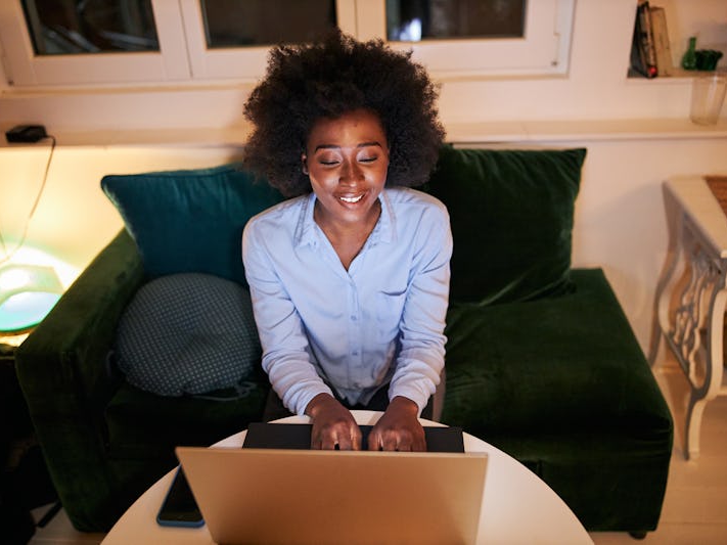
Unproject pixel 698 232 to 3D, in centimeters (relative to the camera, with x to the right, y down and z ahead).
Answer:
(90, -11, 185)

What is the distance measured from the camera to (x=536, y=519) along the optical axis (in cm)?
105

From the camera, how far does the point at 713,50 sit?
2128mm

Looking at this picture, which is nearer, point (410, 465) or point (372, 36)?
point (410, 465)

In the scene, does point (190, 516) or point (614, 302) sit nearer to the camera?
point (190, 516)

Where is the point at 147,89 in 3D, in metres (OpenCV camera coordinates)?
(-0.70, -0.59, 2.20)

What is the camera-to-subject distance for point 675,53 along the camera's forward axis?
216 centimetres

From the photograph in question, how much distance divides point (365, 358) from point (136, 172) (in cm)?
110

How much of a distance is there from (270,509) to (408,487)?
0.18 metres

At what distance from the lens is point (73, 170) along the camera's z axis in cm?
221

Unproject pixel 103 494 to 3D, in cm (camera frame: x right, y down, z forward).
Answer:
(-65, 56, 171)

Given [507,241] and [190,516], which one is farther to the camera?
[507,241]

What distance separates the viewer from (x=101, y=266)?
1838 millimetres

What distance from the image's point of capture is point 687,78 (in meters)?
2.06

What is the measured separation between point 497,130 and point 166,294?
1.10 metres

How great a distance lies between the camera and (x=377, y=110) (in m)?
1.41

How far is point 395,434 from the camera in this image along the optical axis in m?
1.18

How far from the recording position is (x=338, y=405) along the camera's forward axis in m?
1.27

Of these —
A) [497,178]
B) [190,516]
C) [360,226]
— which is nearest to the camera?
[190,516]

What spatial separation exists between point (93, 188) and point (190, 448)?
66.1 inches

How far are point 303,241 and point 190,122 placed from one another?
0.97 m

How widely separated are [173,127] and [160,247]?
0.52 metres

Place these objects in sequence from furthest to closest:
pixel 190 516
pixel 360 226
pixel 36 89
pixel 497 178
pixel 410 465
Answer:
1. pixel 36 89
2. pixel 497 178
3. pixel 360 226
4. pixel 190 516
5. pixel 410 465
